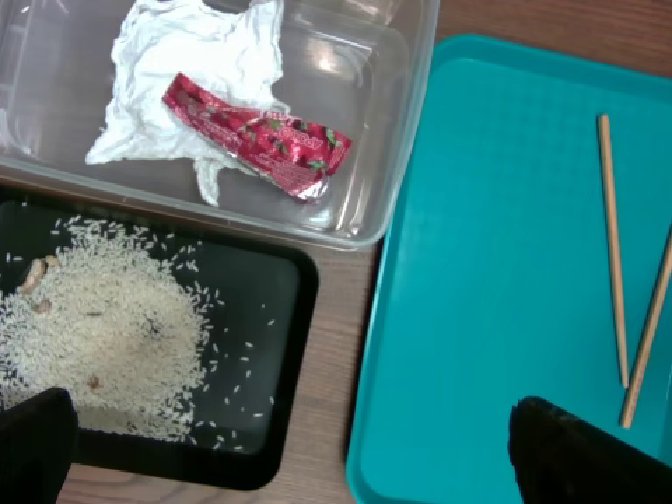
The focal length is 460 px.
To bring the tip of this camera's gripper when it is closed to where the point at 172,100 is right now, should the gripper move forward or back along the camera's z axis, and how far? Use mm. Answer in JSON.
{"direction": "forward", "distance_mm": 218}

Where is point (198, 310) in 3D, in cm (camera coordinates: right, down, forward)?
(-11.2, 4.7, 36.1)

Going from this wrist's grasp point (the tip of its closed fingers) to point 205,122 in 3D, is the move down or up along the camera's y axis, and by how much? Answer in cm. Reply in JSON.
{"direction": "up", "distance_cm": 12.6}

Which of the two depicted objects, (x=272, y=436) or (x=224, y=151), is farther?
(x=272, y=436)

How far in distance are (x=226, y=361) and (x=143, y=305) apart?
0.081 metres

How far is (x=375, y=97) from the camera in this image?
386mm

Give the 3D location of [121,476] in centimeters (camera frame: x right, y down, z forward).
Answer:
(-17.5, 18.3, 35.3)

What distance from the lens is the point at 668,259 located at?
0.433 metres

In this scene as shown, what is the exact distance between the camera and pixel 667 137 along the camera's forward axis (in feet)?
1.430

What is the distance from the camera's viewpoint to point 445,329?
40.0cm

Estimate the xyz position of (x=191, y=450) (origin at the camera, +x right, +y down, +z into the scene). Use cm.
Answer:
(-11.8, 16.2, 36.0)

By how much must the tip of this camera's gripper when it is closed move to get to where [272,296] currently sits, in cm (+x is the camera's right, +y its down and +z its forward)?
(-4.4, 0.2, 27.8)

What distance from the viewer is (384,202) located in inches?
11.38

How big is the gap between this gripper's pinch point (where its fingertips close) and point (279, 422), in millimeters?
296

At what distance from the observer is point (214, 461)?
0.359 m

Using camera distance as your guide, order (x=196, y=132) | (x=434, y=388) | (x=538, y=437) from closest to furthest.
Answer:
(x=538, y=437), (x=196, y=132), (x=434, y=388)

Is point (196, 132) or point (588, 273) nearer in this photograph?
point (196, 132)

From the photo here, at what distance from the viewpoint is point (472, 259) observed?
40.4cm

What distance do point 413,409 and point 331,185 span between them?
203 mm

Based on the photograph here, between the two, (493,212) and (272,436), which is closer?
(272,436)

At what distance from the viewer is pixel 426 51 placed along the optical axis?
0.289 m

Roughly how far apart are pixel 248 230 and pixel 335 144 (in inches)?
3.89

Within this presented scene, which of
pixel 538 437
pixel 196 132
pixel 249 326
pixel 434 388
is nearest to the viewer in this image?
pixel 538 437

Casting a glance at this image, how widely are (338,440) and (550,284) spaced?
9.05 inches

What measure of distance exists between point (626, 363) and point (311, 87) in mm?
369

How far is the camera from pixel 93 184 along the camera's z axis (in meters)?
0.298

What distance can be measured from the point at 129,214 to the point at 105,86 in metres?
0.105
